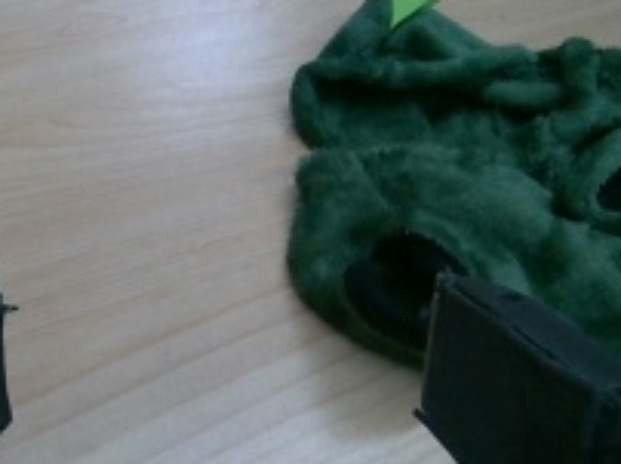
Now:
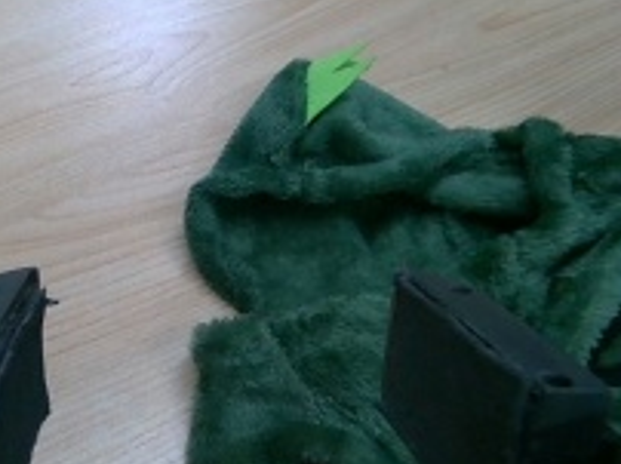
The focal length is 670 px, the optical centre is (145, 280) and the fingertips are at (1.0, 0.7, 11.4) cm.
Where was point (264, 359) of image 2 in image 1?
[352, 178]
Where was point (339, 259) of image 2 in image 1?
[409, 132]
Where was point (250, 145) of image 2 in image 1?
[344, 46]
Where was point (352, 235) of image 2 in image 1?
[419, 117]
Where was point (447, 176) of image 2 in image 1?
[498, 80]
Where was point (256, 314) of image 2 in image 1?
[347, 148]
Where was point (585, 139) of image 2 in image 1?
[611, 52]
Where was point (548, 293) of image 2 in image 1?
[573, 161]
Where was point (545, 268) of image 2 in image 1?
[572, 144]
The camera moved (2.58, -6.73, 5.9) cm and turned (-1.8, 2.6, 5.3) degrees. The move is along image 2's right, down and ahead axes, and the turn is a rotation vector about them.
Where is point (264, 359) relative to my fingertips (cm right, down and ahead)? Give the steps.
Same point in image 1: (352, 178)
Lens distortion: small
With the camera's turn undone = (352, 178) rotated by (1.8, -2.6, -5.3) degrees = (309, 141)
Parallax in y = 141 − 359 = -218 px
Pixels from centre = 141 − 280 = -139 px
Depth = (focal length × move down − pixels from centre × move ahead) ÷ parallax = (670 × (-6.73) − (-139) × 5.9) ÷ (-218) = (-4509.1 − (-820.1)) ÷ (-218) = -3689 ÷ (-218) = 16.9 cm
Right of the camera = (x − centre x) × depth ÷ focal length = (264 − 145) × 16.9 ÷ 670 = 3.0 cm
Down from the camera = (y − centre y) × depth ÷ focal length = (359 − 280) × 16.9 ÷ 670 = 2.0 cm
Offset = (right, down, depth) − fingertips = (3.0, 2.0, 16.9) − (1.0, 0.7, 11.4) = (2.0, 1.3, 5.5) cm
Is that point where the fingertips would close? no
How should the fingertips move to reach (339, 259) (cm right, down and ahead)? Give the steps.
Same point in image 1: (409, 132)
Lens distortion: small
With the camera's turn undone = (409, 132) rotated by (1.8, -2.6, -5.3) degrees = (361, 90)
Parallax in y = 90 − 259 = -169 px
Pixels from centre = 90 − 280 = -190 px
Depth = (focal length × move down − pixels from centre × move ahead) ÷ parallax = (670 × (-6.73) − (-190) × 5.9) ÷ (-169) = (-4509.1 − (-1121)) ÷ (-169) = -3388.1 ÷ (-169) = 20.0 cm
Right of the camera = (x − centre x) × depth ÷ focal length = (339 − 145) × 20.0 ÷ 670 = 5.8 cm
Down from the camera = (y − centre y) × depth ÷ focal length = (259 − 280) × 20.0 ÷ 670 = -0.6 cm
Offset = (right, down, depth) − fingertips = (5.8, -0.6, 20.0) − (1.0, 0.7, 11.4) = (4.8, -1.3, 8.6) cm
Is that point where the fingertips would close? no
